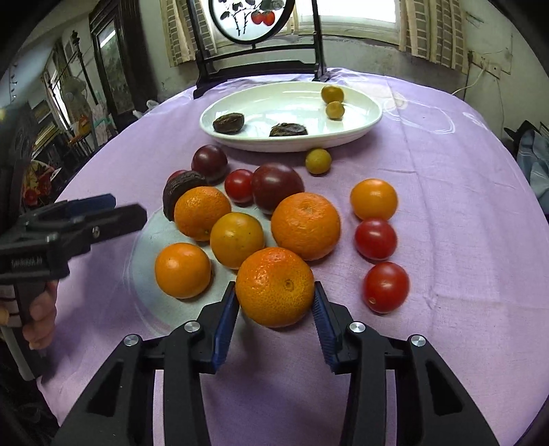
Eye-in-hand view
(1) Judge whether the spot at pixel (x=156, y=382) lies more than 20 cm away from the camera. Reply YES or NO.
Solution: NO
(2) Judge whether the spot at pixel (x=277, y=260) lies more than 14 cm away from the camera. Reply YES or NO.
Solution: NO
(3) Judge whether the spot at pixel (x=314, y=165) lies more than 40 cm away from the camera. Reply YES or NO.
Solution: NO
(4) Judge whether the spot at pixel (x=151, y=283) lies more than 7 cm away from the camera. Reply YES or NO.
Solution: YES
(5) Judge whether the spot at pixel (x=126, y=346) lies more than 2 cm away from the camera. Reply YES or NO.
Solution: YES
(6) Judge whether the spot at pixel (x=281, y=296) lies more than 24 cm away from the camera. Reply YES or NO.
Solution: NO
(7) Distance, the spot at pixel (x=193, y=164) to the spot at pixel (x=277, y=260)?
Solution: 15.0 cm
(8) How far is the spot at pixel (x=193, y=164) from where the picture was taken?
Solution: 19.7 cm
